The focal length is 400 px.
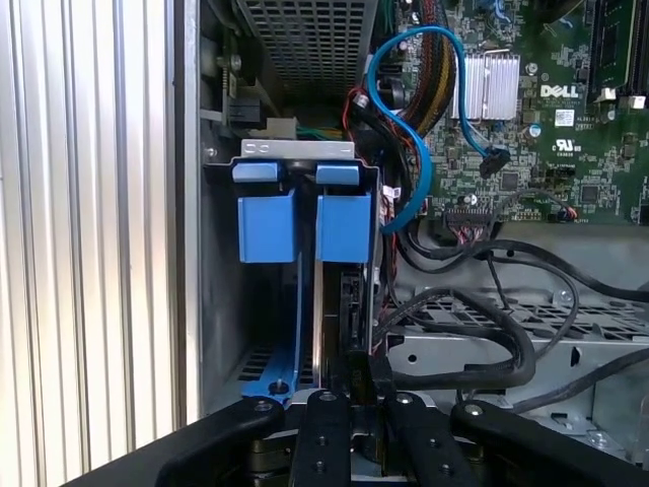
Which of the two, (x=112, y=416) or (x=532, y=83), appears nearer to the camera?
(x=532, y=83)

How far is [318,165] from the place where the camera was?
15.6 cm

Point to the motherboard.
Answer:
[528,122]

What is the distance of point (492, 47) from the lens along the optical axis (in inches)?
10.82

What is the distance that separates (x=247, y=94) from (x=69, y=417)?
1.056ft

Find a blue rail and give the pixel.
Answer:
[290,356]

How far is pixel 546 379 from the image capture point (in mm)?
219

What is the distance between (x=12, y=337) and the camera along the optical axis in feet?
1.092

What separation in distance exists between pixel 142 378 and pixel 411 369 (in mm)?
235

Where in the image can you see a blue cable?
(462, 77)

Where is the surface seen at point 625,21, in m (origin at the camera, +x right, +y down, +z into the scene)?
(0.190, -0.143, 0.252)

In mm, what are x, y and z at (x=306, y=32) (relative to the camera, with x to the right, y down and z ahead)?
(-8, -94, 173)

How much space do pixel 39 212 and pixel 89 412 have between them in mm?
172

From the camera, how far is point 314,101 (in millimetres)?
282

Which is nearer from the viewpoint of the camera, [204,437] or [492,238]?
[204,437]

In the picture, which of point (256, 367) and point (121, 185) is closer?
point (256, 367)

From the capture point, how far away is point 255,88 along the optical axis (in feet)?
0.616

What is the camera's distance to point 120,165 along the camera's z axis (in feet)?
1.035

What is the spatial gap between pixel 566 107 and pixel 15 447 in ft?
1.697

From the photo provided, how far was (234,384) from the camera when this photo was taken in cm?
20.1

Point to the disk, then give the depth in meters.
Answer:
[345, 304], 0.165 meters
